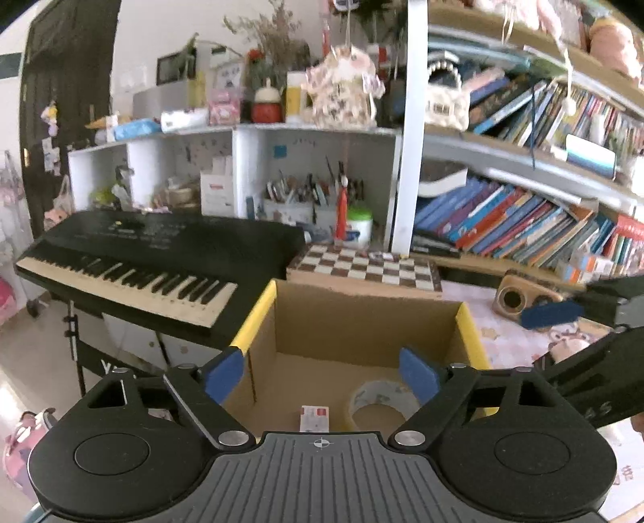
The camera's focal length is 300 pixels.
The spot at pixel (398, 179) — depth?
1: 23.2in
2: 13.9in
3: 8.4in
1

How far is the spot at pixel (441, 266) from where the picture was taken?
1: 27.5in
2: 39.6in
1

How much extra depth does the spot at pixel (340, 252) have over the spot at pixel (339, 417)?
1: 12.3in
2: 20.9in
3: 4.2in
4: 7.2in
1

Check whether the spot at pixel (331, 60) lies at a greater depth than the spot at pixel (566, 206).
1: No
2: Yes
1

Say the depth of the spot at pixel (391, 235).
1: 14.3in
2: 25.3in
2

